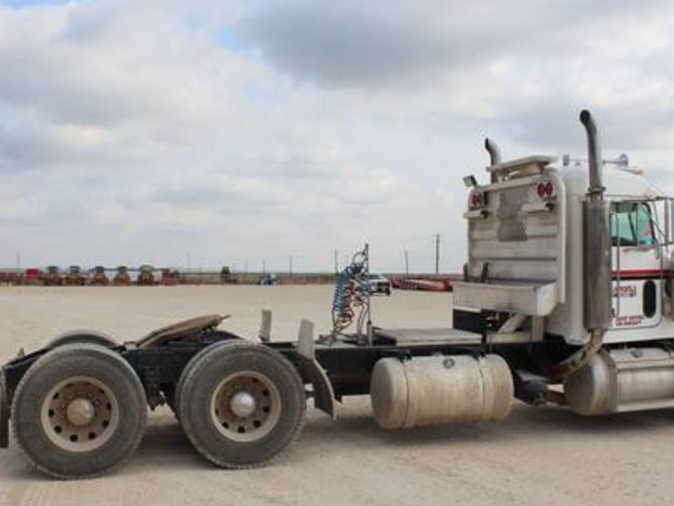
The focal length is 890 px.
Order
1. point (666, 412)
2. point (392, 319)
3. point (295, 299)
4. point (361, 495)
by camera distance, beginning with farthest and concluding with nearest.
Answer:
point (295, 299)
point (392, 319)
point (666, 412)
point (361, 495)

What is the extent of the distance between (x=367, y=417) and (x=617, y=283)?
10.7 ft

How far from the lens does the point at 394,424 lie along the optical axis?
8.44 m

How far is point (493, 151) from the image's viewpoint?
10858mm

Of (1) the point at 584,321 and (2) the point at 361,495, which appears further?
(1) the point at 584,321

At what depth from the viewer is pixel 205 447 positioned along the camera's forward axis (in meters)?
7.71

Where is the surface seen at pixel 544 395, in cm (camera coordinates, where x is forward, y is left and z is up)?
(916, -216, -148)

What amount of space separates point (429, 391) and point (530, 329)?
1.63 meters

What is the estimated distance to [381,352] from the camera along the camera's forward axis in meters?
8.85

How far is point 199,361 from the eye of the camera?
7.82 metres

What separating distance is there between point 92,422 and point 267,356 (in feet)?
5.12

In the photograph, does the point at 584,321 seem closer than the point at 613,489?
No

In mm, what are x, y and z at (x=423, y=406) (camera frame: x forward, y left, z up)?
(8412, -819, -1456)

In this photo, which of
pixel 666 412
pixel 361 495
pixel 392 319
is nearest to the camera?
pixel 361 495

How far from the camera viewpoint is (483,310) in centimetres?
1013

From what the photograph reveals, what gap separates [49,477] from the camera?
7.49 m

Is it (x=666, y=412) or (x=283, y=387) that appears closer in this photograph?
(x=283, y=387)

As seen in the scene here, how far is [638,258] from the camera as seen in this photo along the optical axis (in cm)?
925

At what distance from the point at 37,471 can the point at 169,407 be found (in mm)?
1766

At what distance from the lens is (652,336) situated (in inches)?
369

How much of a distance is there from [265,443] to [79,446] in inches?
60.7

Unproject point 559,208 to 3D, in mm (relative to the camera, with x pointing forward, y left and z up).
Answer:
(8987, -2270, 451)

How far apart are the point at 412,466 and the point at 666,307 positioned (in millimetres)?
3480
